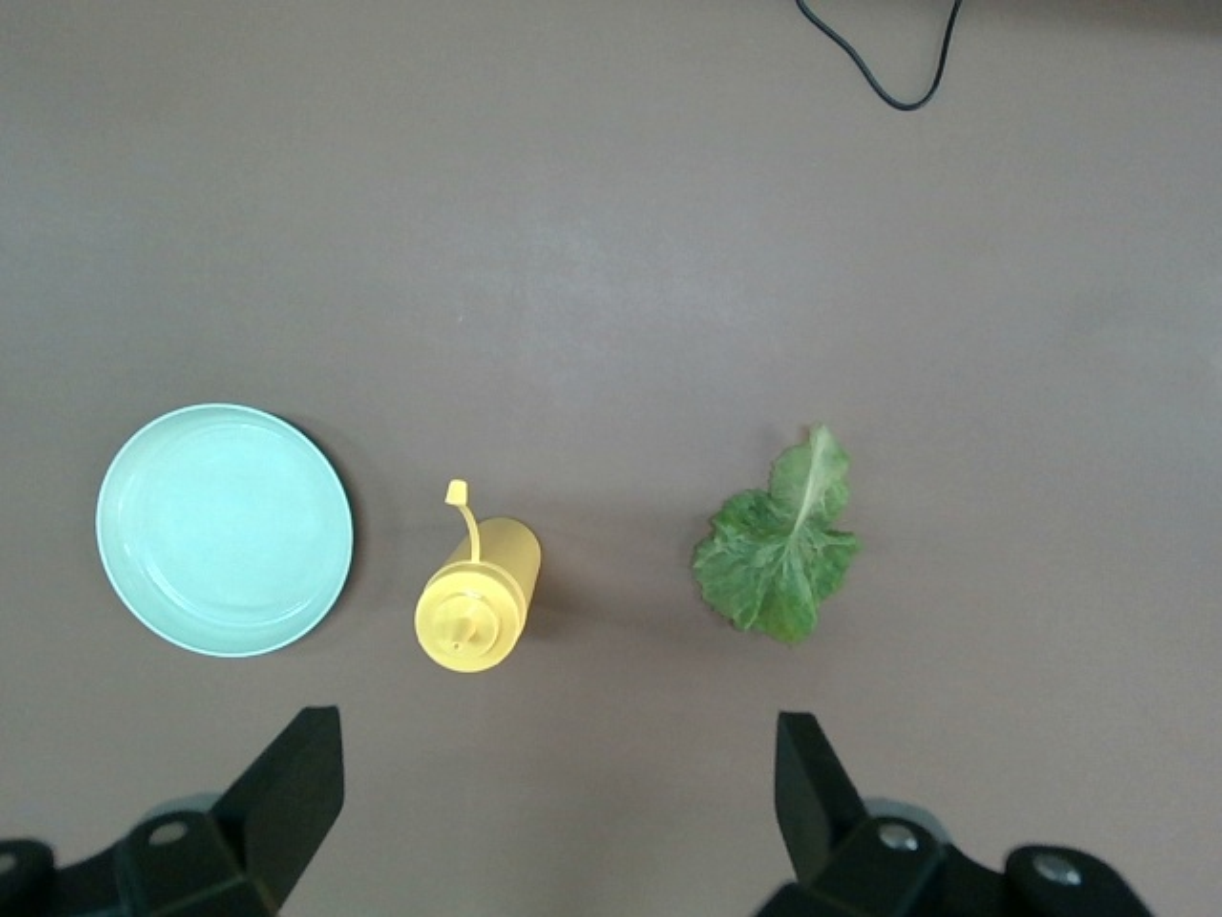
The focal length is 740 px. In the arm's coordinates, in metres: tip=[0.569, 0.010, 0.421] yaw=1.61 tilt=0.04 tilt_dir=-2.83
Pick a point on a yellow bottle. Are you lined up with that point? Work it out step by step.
Yellow bottle: at (472, 602)
Spot straight below the gripper: (602, 495)
Offset right in the image ≈ -0.071 m
Offset up in the image ≈ -0.039 m
Image right, in the arm's axes = (cos(yaw), sin(yaw)) = (cos(1.61), sin(1.61)) = (-0.039, 0.999)
Image up, in the arm's axes = (-sin(yaw), cos(yaw)) = (-0.999, -0.039)
Move = offset right × image right + offset up × image up = -0.071 × (-0.039, 0.999) + (-0.039) × (-0.999, -0.039) = (0.042, -0.069) m
New position = tip + move = (0.569, 0.010) + (0.042, -0.069) = (0.611, -0.059) m
Distance to move = √(0.042² + (-0.069)²) = 0.081 m
Lined up (within 0.02 m)? 0.081 ≥ 0.02, so no
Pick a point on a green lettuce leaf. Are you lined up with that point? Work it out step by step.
Green lettuce leaf: at (774, 558)
Spot straight below the gripper: (602, 495)
Offset right in the image ≈ 0.132 m
Offset up in the image ≈ -0.049 m
Image right, in the arm's axes = (cos(yaw), sin(yaw)) = (cos(1.61), sin(1.61)) = (-0.039, 0.999)
Image up, in the arm's axes = (-sin(yaw), cos(yaw)) = (-0.999, -0.039)
Move = offset right × image right + offset up × image up = 0.132 × (-0.039, 0.999) + (-0.049) × (-0.999, -0.039) = (0.044, 0.134) m
New position = tip + move = (0.569, 0.010) + (0.044, 0.134) = (0.613, 0.144) m
Distance to move = √(0.044² + 0.134²) = 0.141 m
Lined up (within 0.02 m)? 0.141 ≥ 0.02, so no
